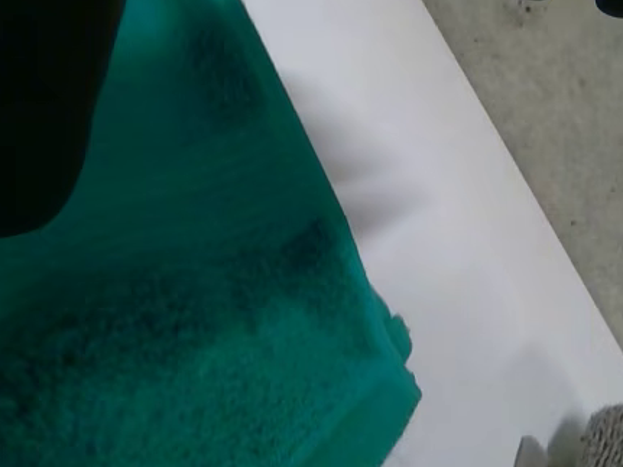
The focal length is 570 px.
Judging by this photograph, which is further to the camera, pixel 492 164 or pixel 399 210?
pixel 492 164

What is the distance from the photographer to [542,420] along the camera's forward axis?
29.2 cm

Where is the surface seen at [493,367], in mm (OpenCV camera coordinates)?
(88, 65, 275)

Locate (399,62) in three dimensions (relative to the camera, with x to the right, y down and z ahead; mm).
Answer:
(60, -116, 378)

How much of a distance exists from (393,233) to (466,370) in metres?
0.069

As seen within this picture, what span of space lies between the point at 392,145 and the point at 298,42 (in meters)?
0.075

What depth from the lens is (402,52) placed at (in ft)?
1.295

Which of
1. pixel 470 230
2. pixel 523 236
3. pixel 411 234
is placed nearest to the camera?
pixel 411 234

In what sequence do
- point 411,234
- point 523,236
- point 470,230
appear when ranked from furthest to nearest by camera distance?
point 523,236 > point 470,230 > point 411,234

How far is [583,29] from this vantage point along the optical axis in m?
0.458

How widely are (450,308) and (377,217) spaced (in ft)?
0.188

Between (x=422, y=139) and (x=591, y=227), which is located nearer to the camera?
(x=422, y=139)

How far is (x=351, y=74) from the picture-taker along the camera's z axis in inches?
12.10

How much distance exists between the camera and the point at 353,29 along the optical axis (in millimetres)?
340

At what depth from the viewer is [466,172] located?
383 mm

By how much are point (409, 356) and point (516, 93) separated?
0.358 metres

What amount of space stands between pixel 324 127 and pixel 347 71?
0.063 metres

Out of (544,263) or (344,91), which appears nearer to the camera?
(344,91)

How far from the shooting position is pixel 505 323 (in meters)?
0.312

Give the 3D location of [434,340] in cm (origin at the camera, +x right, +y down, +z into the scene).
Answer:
(5.3, 4.6, 24.5)

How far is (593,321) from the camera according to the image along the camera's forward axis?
18.39 inches

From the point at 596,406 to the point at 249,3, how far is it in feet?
1.068

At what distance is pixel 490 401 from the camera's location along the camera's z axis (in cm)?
25.8
